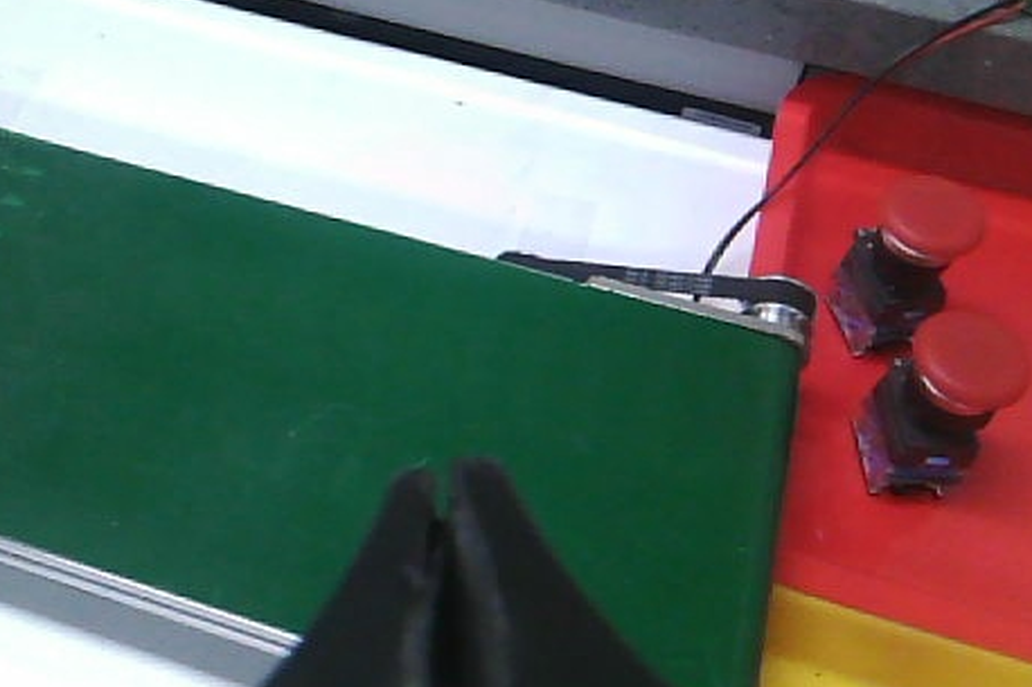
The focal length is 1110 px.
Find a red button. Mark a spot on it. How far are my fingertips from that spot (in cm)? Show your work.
Where the fingertips would meet: at (465, 555), depth ≈ 11.7 cm
Red button: at (972, 361), depth ≈ 36.9 cm
Ahead = object depth − fingertip depth = 36.9 − 11.7 = 25.2 cm
Right of the fingertips ≈ 17.4 cm
Down from the fingertips ≈ 0.4 cm
Distance = √(ahead² + right² + down²) = √(25.2² + 17.4² + 0.4²) = 30.6 cm
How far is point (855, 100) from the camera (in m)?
0.49
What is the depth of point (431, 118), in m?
0.54
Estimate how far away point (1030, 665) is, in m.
0.35
